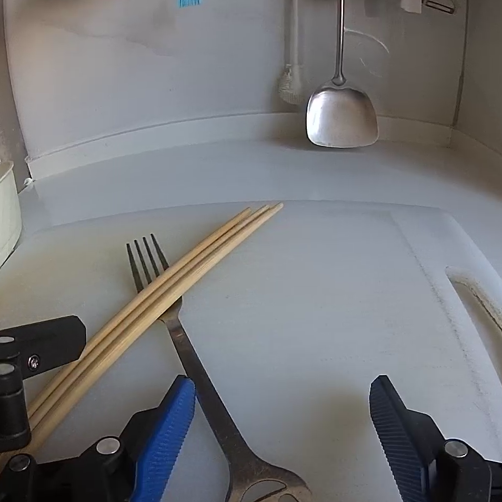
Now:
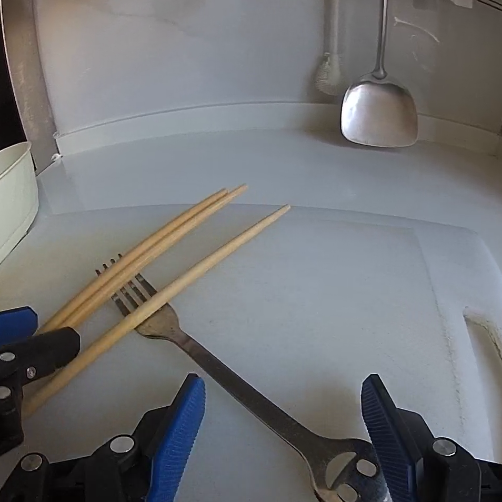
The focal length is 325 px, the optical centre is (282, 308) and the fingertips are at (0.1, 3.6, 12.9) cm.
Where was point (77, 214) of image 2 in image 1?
[66, 225]
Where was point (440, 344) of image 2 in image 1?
[431, 299]
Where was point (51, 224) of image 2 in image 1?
[40, 237]
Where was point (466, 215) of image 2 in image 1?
[432, 198]
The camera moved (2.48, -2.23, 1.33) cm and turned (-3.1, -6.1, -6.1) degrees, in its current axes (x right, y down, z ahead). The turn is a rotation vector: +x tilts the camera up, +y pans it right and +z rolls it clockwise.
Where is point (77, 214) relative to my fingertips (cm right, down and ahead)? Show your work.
Match in image 1: (66, 225)
Lens distortion: large, but it mostly cancels out here
Corrected for the turn = (66, 225) rotated by (3.1, 6.1, 6.1) degrees = (120, 192)
Shift in x = 120 - 77 = 43 px
Pixels from centre = 120 - 282 = -162 px
Depth = (focal length * move right - pixels from centre * move ahead) / shift = (325 * 2.48 - (-162) * 1.33) / 43 = (806 - (-215.46)) / 43 = 1021.46 / 43 = 23.8 cm
Right of the camera ≈ -18.2 cm
Down from the camera ≈ -8.3 cm
From the fingertips = (right, down, depth) - fingertips = (-18.2, -8.3, 23.8) - (0.1, 3.6, 12.9) = (-18.3, -11.9, 10.9) cm
Between the fingers? no
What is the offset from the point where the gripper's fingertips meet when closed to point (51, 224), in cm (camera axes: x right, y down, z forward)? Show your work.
Match in image 1: (40, 237)
Lens distortion: large, but it mostly cancels out here
Corrected for the turn = (40, 237) rotated by (3.1, 6.1, 6.1) degrees = (96, 202)
Shift in x = 96 - 51 = 45 px
Pixels from centre = 96 - 282 = -186 px
Depth = (focal length * move right - pixels from centre * move ahead) / shift = (325 * 2.48 - (-186) * 1.33) / 45 = (806 - (-247.38)) / 45 = 1053.38 / 45 = 23.4 cm
Right of the camera ≈ -21.1 cm
Down from the camera ≈ -7.5 cm
From the fingertips = (right, down, depth) - fingertips = (-21.1, -7.5, 23.4) - (0.1, 3.6, 12.9) = (-21.2, -11.1, 10.5) cm
Between the fingers? no
